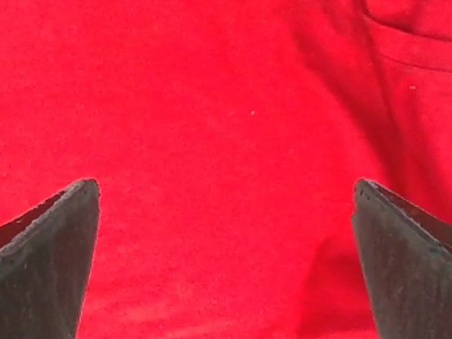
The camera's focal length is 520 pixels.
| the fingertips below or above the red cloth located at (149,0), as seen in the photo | below |
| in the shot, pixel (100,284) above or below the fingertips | below |
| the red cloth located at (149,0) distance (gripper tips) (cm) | 22.7 |
